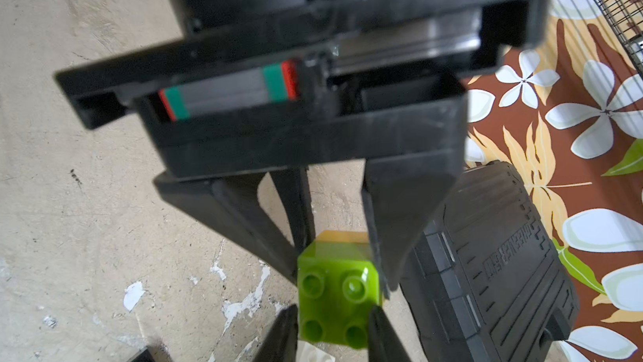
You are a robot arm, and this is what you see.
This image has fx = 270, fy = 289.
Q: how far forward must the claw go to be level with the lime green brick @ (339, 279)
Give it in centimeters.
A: 0.8 centimeters
